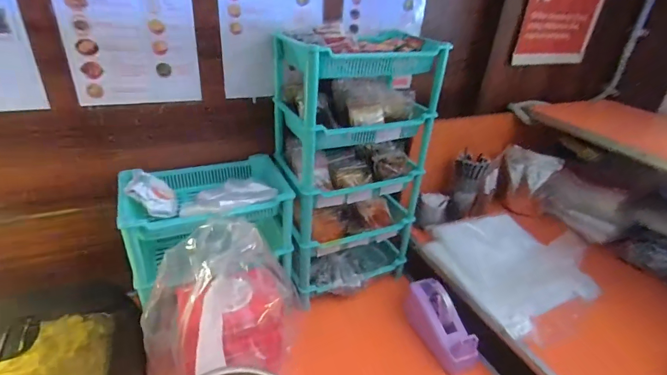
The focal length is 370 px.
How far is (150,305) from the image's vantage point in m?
0.58

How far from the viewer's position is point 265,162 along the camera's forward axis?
2.766 feet

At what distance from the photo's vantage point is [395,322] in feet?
2.96

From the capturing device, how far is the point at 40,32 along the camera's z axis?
1.941ft

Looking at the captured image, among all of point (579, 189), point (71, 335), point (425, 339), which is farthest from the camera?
point (579, 189)

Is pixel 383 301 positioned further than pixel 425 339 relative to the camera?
Yes

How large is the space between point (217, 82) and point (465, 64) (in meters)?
0.71

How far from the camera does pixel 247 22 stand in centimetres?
69.6

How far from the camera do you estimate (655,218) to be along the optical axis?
88.5 centimetres

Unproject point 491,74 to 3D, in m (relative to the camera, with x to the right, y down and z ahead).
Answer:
(0.448, -0.322, 1.038)

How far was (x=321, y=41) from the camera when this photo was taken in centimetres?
70.1

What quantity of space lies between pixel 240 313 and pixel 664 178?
0.92 metres

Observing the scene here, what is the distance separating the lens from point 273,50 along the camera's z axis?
73.1 centimetres

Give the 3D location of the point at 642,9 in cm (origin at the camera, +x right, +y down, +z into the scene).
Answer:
(92.3, -53.2, 108.9)

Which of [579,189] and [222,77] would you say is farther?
[579,189]

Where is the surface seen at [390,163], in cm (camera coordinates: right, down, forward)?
(13.3, -5.5, 84.5)

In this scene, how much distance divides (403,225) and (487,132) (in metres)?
0.43

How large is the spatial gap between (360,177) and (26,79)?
0.64 meters

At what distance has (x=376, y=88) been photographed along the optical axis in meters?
0.77

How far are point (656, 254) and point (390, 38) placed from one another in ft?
2.88

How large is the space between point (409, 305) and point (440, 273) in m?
0.11

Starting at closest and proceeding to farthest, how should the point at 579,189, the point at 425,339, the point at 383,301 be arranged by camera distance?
1. the point at 425,339
2. the point at 383,301
3. the point at 579,189

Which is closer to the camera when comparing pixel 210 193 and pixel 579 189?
pixel 210 193
